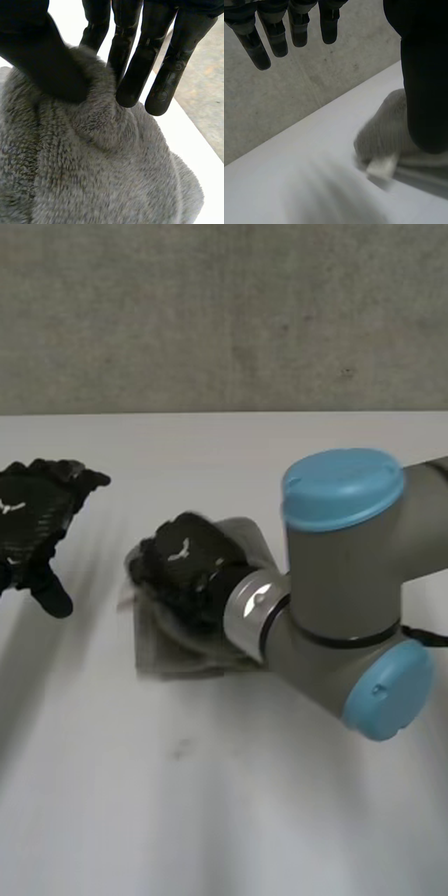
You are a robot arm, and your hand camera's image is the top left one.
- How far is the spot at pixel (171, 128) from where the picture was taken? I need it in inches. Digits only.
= 18.4
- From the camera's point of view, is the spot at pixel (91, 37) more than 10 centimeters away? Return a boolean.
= True
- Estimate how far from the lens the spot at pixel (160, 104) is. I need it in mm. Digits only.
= 121
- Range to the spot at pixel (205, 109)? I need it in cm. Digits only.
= 61.7
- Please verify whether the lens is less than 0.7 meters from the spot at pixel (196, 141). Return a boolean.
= True
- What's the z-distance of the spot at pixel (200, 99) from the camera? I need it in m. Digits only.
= 0.637
